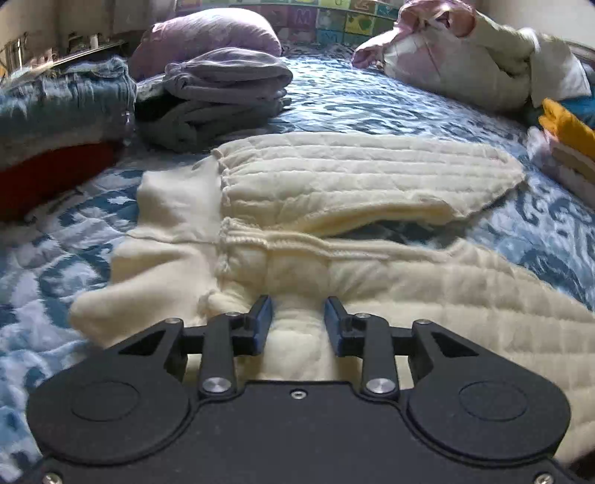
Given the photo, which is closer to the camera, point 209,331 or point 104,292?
point 209,331

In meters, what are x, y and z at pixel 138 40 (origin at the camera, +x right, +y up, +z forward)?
(-0.936, 1.157, 1.081)

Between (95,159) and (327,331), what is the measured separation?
12.66 inches

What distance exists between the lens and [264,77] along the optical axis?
12.77 inches

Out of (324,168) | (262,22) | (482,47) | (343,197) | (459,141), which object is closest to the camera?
(343,197)

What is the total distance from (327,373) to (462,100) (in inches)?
39.41

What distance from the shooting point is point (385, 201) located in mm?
204

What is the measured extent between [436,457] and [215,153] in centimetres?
27.1

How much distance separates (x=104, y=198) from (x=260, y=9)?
1574 mm

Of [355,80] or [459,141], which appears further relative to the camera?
[355,80]

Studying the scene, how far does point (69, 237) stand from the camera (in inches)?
6.98

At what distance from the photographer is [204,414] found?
50mm

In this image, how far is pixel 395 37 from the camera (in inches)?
30.87

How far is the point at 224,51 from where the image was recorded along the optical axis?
1.205ft

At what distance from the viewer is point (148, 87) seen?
0.997ft

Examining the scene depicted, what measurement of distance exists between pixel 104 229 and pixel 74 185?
0.123 metres

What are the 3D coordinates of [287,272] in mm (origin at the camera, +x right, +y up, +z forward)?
(-7, -17, 148)

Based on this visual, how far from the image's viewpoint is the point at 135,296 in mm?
131

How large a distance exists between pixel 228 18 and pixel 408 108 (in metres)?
0.871

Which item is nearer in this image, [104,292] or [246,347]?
[246,347]

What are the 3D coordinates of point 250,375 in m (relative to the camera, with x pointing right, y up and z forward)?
(-0.021, -0.056, 0.104)

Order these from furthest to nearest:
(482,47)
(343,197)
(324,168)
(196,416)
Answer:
1. (482,47)
2. (324,168)
3. (343,197)
4. (196,416)

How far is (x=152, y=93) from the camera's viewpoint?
0.923 ft
